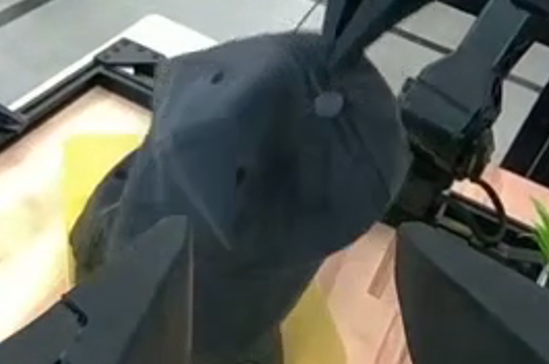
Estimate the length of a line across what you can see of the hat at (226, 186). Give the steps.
Actual span ≈ 13.0 cm
Opposite edges: (147, 135), (329, 254)
Span in the image = √((329 − 147)² + (254 − 135)²) = 217 px
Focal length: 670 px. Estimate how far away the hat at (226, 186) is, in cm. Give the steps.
Depth = focal length × actual span ÷ span in the image = 670 × 13.0 ÷ 217 = 40.1 cm
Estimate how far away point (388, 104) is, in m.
0.389
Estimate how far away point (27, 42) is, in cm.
239.0
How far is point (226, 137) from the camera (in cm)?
37.1
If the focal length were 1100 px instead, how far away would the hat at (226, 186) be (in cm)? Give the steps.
Depth = focal length × actual span ÷ span in the image = 1100 × 13.0 ÷ 217 = 65.9 cm
